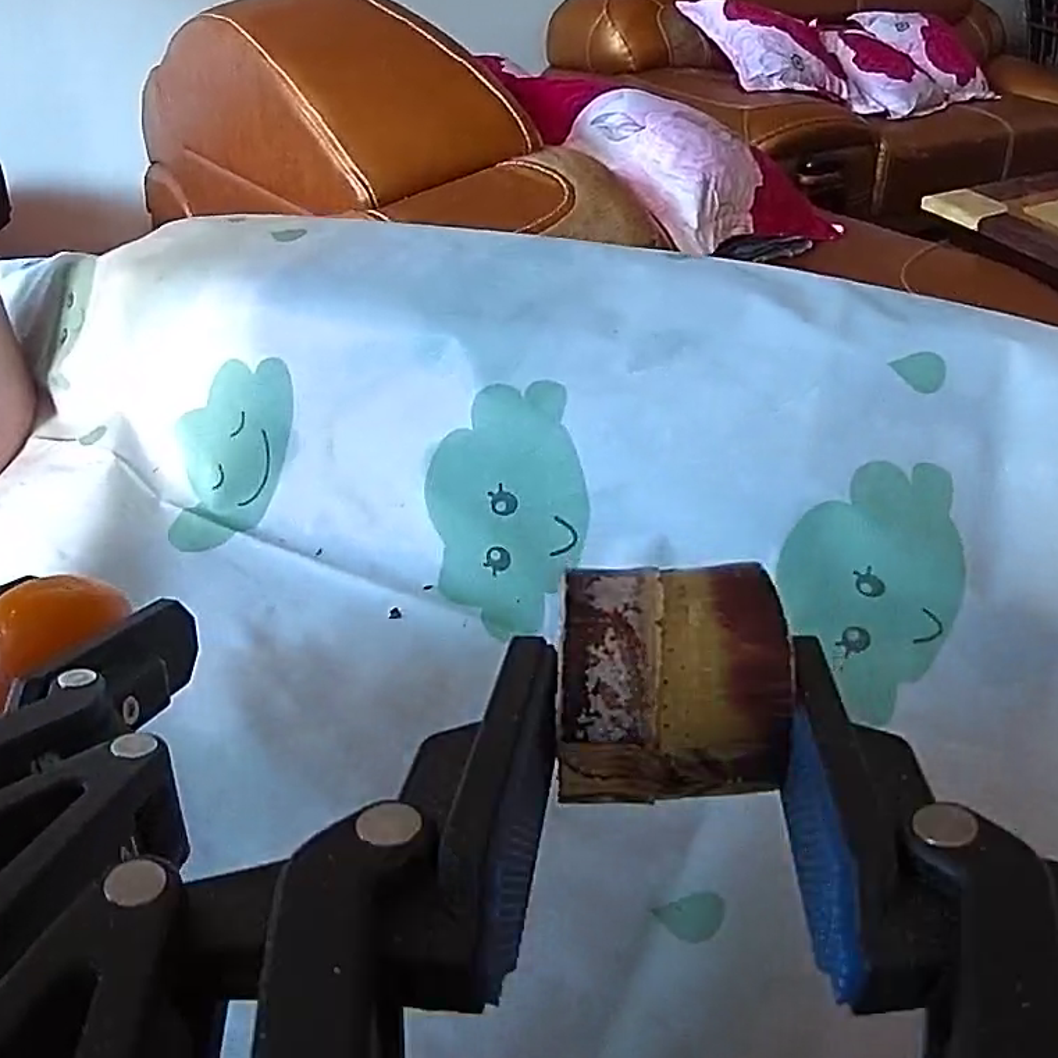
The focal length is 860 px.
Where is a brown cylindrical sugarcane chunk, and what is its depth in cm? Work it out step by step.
Pixel: (673, 661)
Endpoints: (561, 687), (792, 679)
Span in pixels = sqrt((792 - 561)**2 + (687 - 679)**2) = 231 px
Actual span ~ 2.9 cm
Distance from the camera = focal length * actual span / span in pixels = 860 * 2.9 / 231 = 10.8 cm
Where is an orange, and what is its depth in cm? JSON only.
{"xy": [39, 616], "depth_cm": 13.1}
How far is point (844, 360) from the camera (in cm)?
20.4
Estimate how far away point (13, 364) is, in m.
0.26
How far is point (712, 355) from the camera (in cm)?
21.1
